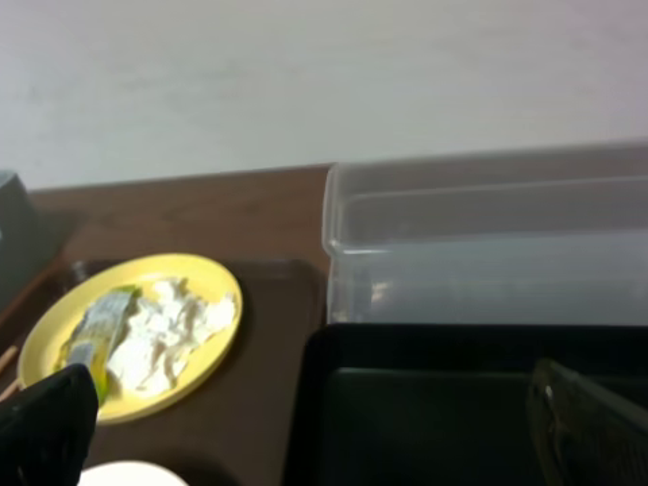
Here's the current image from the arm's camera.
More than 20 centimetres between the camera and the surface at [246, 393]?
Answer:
Yes.
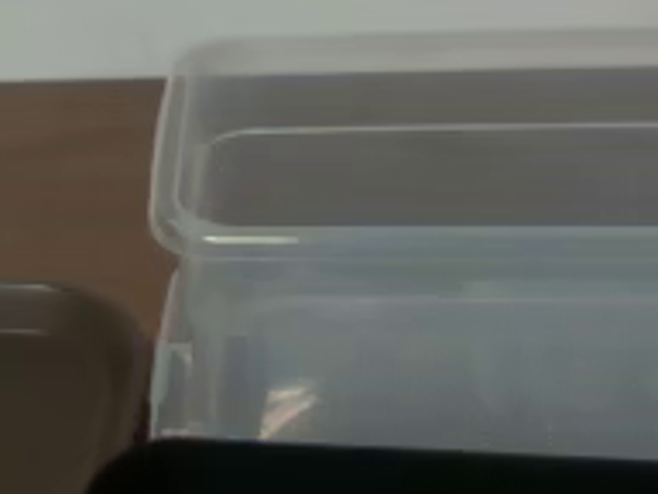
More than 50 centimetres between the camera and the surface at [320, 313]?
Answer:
No.
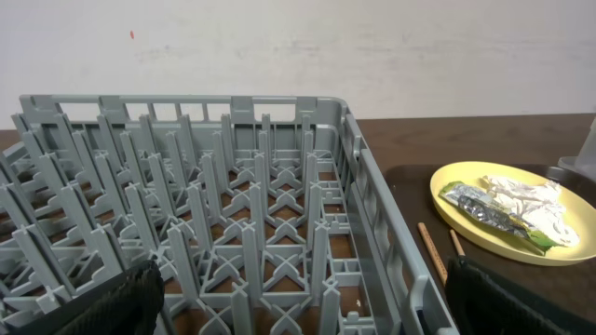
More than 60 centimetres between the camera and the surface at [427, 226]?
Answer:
No.
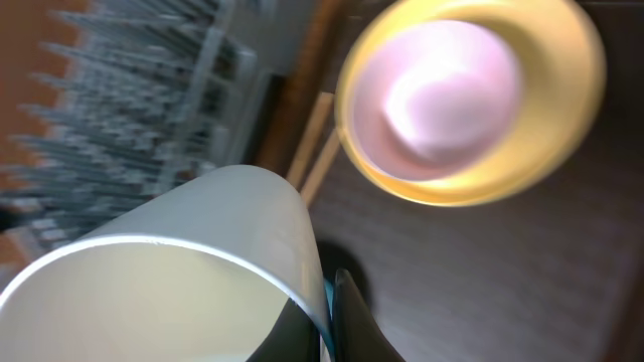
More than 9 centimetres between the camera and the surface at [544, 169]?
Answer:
Yes.
